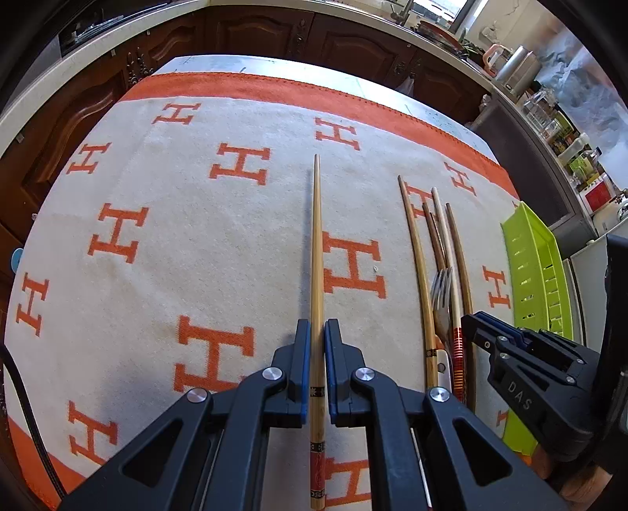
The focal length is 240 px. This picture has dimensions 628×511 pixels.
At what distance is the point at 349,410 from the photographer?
0.214 feet

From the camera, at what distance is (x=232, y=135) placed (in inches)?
7.41

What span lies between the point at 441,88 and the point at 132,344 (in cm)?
108.5

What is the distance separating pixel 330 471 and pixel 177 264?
0.525 feet

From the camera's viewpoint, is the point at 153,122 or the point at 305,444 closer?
the point at 305,444

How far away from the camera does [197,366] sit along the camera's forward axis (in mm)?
116

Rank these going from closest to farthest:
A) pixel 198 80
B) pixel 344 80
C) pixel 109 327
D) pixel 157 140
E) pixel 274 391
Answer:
pixel 274 391 < pixel 109 327 < pixel 157 140 < pixel 198 80 < pixel 344 80

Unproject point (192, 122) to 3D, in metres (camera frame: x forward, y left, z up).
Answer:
(0.185, 0.118, 0.142)

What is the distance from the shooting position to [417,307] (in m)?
0.17

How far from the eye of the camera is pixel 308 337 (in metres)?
0.10

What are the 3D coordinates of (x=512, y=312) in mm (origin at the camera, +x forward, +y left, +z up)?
(196, -222, -51)

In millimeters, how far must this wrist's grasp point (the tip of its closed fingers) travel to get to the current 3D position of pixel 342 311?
29

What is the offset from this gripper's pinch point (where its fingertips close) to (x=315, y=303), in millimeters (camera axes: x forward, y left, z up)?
(2, -2, 15)

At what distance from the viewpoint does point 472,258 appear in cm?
20.4

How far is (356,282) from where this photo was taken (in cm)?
16.1

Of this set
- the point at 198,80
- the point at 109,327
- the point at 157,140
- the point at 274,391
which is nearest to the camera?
the point at 274,391

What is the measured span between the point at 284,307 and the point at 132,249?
11.1cm

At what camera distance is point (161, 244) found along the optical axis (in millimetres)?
137

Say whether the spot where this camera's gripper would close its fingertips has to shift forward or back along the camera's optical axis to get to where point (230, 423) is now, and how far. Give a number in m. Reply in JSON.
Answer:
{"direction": "back", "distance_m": 0.079}

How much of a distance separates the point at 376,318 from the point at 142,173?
8.43 inches

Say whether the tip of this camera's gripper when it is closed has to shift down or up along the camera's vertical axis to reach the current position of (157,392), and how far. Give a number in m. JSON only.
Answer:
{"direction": "down", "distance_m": 0.037}

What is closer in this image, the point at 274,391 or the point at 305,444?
the point at 274,391

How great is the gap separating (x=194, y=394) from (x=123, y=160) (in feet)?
0.69

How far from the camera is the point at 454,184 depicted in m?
0.25

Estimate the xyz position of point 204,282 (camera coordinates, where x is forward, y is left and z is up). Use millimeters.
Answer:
(136, 65, -9)

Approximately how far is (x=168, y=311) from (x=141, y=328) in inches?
0.85

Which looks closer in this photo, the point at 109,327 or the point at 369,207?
the point at 109,327
